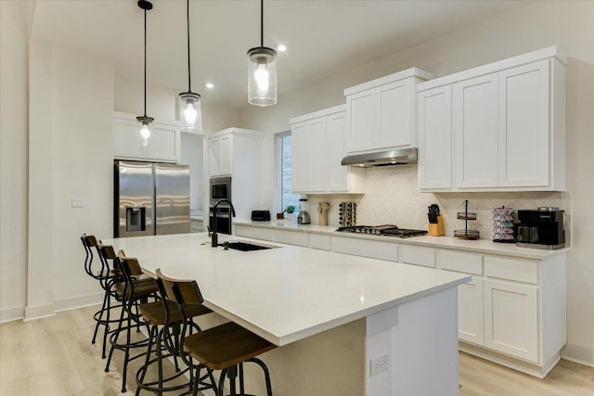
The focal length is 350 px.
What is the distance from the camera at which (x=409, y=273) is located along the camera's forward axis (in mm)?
1845

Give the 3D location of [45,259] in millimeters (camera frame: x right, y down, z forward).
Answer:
(-2871, 700, 3971)

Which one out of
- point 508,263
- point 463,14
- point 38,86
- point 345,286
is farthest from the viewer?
point 38,86

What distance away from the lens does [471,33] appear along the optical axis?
3.37m

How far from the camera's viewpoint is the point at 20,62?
393 centimetres

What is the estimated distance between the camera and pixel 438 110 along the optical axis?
3.26 meters

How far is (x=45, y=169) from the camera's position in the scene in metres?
3.95

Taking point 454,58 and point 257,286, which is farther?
point 454,58

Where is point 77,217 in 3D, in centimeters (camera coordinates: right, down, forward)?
(-267, 24, 423)

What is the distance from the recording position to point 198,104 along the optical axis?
2.94 meters

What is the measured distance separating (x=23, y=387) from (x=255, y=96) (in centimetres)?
257

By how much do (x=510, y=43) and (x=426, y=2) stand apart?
859 millimetres

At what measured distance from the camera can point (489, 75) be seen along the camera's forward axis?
290 centimetres

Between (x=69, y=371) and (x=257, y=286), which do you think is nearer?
(x=257, y=286)

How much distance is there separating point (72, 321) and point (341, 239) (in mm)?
3038

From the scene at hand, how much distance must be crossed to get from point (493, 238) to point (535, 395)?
1224 millimetres

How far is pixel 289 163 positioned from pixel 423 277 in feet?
13.7

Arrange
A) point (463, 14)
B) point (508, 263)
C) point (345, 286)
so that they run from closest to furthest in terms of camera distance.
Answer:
point (345, 286) → point (508, 263) → point (463, 14)

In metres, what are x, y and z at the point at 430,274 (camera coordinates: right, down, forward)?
(0.69, 0.40, 1.80)

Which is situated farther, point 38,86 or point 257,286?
point 38,86

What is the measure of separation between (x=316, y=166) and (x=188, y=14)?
7.51ft

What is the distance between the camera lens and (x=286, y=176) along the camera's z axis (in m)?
5.79

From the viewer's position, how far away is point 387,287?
1549 mm
